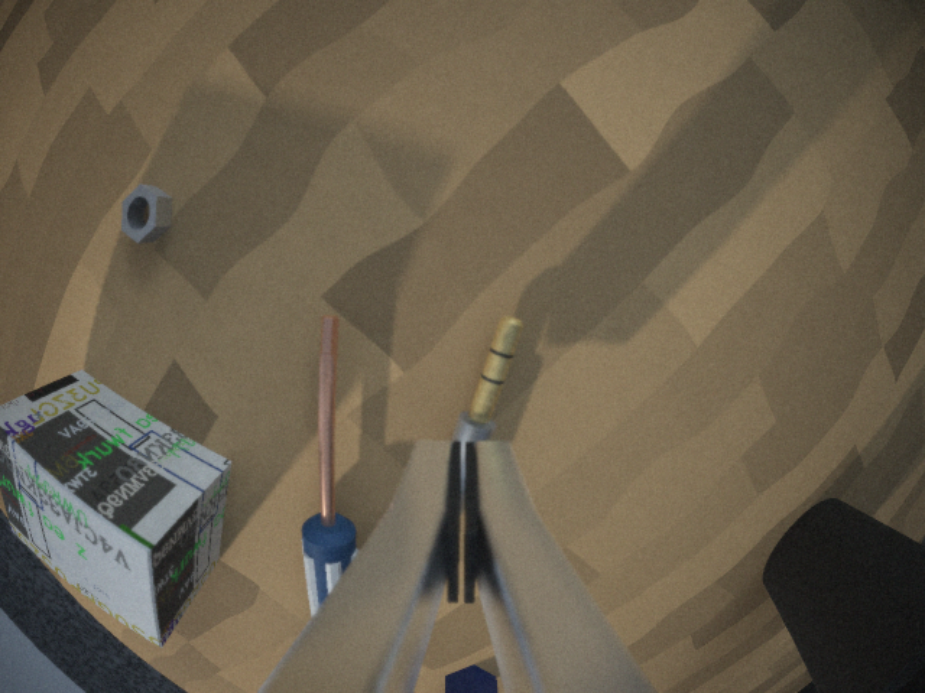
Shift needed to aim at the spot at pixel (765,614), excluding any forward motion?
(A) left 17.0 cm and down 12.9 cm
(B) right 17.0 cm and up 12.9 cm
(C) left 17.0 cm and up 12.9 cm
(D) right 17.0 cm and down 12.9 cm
(D) right 17.0 cm and down 12.9 cm
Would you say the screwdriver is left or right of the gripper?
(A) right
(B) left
(B) left
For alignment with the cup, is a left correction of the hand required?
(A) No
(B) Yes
(A) No
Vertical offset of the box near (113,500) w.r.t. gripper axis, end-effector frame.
Down 0.5 cm
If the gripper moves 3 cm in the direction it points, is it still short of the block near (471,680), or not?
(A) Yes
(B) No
(B) No
